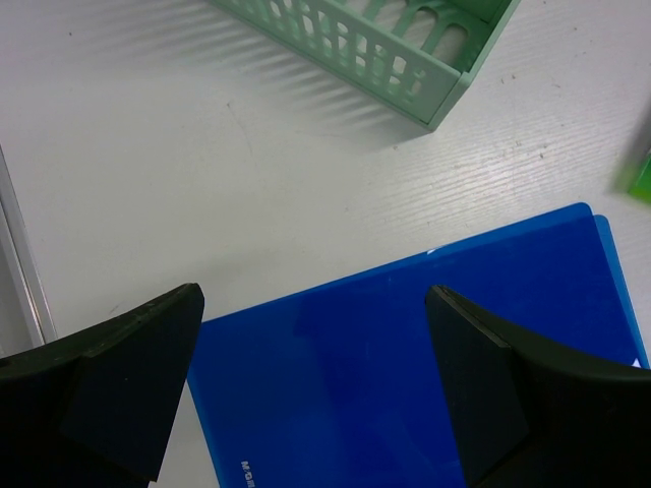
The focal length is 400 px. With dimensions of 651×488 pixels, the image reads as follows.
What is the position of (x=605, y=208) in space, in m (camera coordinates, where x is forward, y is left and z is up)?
(0.271, -0.191, 0.028)

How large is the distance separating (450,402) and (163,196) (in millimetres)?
248

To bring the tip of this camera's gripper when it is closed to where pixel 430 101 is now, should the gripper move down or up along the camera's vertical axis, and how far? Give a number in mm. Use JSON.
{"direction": "up", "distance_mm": 104}

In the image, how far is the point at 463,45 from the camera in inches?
10.70

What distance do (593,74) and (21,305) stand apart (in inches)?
17.73

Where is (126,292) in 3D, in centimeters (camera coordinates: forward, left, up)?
(29.7, 15.1, -3.2)

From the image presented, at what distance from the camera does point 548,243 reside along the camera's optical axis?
0.896ft

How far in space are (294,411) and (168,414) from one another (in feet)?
0.60

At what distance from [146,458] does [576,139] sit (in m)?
0.30

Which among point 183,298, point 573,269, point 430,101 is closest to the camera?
point 183,298

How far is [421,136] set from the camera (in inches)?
10.96

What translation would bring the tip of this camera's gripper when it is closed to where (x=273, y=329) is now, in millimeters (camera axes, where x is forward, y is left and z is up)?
(139, 34, -42)

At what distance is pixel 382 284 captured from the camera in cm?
28.2

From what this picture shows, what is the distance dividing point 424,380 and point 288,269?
125 mm

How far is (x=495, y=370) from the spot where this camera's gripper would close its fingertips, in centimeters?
7.6

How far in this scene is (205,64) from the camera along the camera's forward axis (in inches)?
11.28

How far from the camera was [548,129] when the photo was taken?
0.27 meters

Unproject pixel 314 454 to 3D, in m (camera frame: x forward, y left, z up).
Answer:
(0.288, 0.010, -0.150)

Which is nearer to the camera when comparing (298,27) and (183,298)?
(183,298)

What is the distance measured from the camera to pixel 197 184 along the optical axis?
0.29 m

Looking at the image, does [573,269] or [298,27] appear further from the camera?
[573,269]

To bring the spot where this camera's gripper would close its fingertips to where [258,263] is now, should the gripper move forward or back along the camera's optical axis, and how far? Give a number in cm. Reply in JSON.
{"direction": "forward", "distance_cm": 14.0}

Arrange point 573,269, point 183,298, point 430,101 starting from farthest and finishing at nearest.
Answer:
point 573,269, point 430,101, point 183,298

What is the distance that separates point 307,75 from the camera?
282 millimetres

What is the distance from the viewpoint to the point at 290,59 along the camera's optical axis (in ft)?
0.93

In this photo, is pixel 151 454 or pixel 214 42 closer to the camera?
pixel 151 454

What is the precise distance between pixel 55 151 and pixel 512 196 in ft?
1.10
